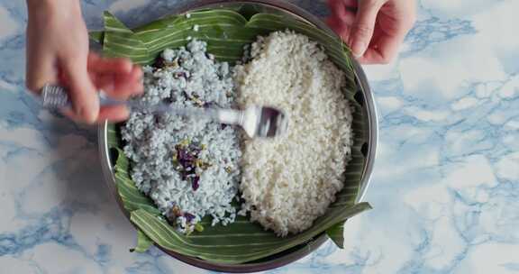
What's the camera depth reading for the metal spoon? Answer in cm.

72.3

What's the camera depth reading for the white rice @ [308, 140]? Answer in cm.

75.8

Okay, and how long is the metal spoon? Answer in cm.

19.9

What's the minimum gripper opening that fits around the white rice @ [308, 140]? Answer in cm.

8.7

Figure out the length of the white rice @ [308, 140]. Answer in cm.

16.7

